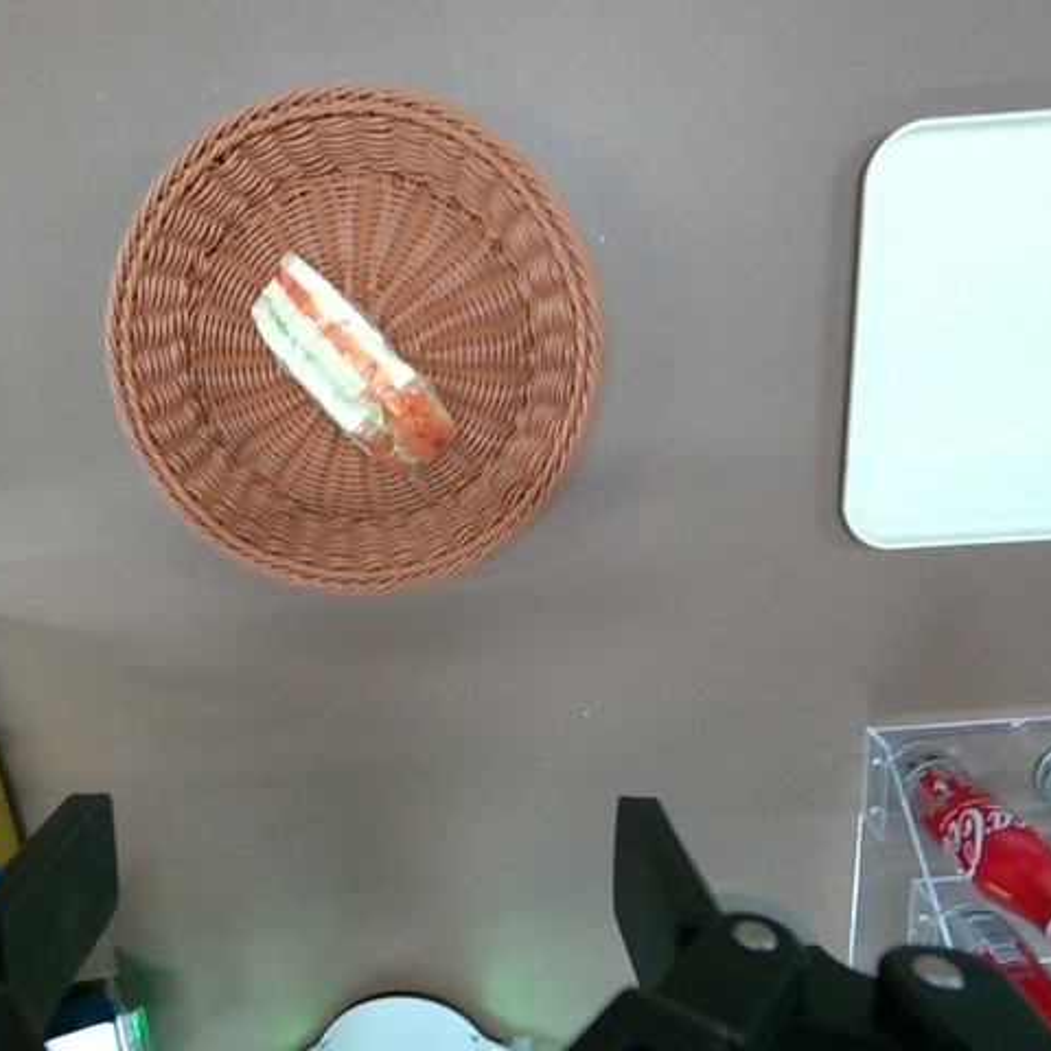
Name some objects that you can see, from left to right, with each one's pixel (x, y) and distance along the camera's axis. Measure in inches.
- wrapped sandwich: [320, 338]; 18.5 in
- brown wicker basket: [434, 224]; 20.6 in

